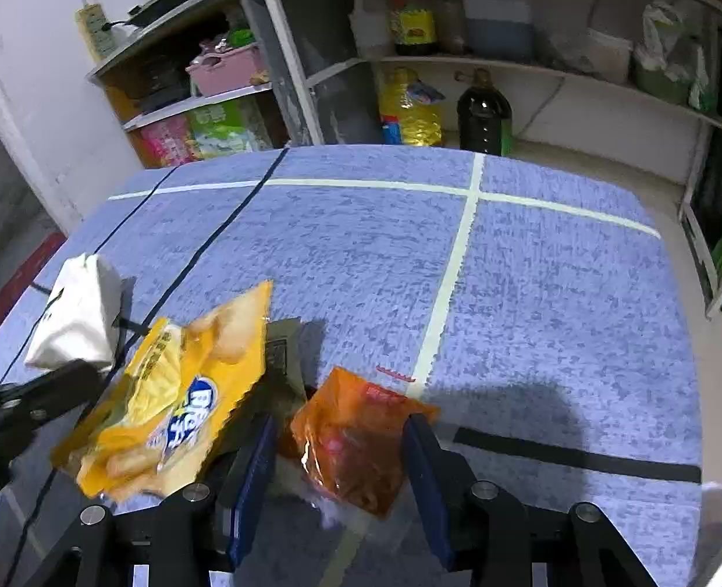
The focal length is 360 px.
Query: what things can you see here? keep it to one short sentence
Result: there's a blue table with some crumpled wrappers and a white packet on it, black gripper fingers, and shelves with bottles and other stuff behind.
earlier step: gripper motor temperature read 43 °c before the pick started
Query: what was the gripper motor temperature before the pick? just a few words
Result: it was 43 °c
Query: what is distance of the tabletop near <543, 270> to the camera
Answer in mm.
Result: 169 mm.
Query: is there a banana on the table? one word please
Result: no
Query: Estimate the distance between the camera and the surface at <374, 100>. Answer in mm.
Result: 1017 mm.
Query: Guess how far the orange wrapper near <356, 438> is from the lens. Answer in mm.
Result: 123 mm.
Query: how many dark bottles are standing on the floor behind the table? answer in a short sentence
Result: there is one dark bottle on the floor behind the table.
